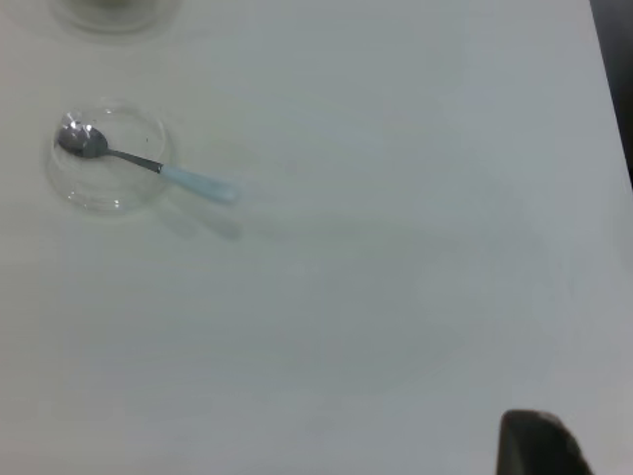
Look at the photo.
the spoon at pixel (144, 163) distance from viewpoint	55.5 cm
Euclidean distance the spoon at pixel (144, 163) to the surface at (100, 257)	7.7 cm
depth at the surface at (231, 127)	58.1 cm
the surface at (188, 413) distance to camera	47.0 cm
